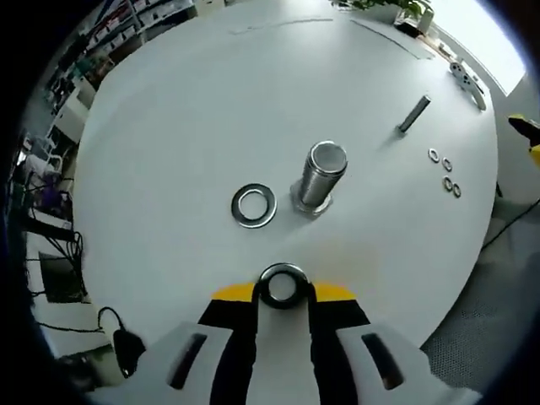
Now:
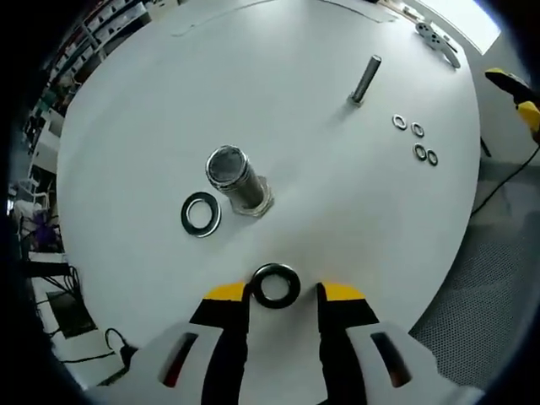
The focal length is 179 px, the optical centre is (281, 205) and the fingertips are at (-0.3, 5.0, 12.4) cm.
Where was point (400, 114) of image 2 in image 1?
[435, 148]
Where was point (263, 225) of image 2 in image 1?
[318, 226]
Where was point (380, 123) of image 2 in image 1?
[418, 154]
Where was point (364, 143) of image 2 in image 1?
[405, 168]
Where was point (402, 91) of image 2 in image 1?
[437, 128]
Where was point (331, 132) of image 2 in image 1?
[380, 154]
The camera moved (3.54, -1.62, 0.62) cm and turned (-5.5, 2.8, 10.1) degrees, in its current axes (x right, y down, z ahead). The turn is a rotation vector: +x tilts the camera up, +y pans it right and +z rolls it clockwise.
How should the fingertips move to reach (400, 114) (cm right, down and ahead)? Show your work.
In image 1: (435, 148)
Lens distortion: too large to triangulate
Estimated depth: about 14.9 cm
Right of the camera: about 13.5 cm
Down from the camera: about -10.3 cm
From the fingertips = (right, down, depth) - fingertips = (13.5, -10.3, 14.9) - (-0.3, 5.0, 12.4) = (13.8, -15.3, 2.5) cm
Between the fingers? no
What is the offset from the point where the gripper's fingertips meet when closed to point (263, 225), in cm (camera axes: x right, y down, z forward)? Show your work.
In image 1: (318, 226)
Lens distortion: small
Without the rotation = (318, 226) rotated by (5.5, -2.8, -10.1) degrees = (310, 203)
Parallax in x = 310 - 263 = 47 px
Pixels from centre = 310 - 281 = 29 px
Depth = (focal length * move right - pixels from centre * move ahead) / parallax = (179 * 3.54 - 29 * 0.62) / 47 = (633.66 - 17.98) / 47 = 615.68 / 47 = 13.1 cm
Right of the camera = (x - centre x) * depth / focal length = (263 - 281) * 13.1 / 179 = -1.3 cm
Down from the camera = (y - centre y) * depth / focal length = (225 - 205) * 13.1 / 179 = 1.5 cm
From the fingertips = (right, down, depth) - fingertips = (-1.3, 1.5, 13.1) - (-0.3, 5.0, 12.4) = (-1.0, -3.5, 0.7) cm
Between the fingers? no
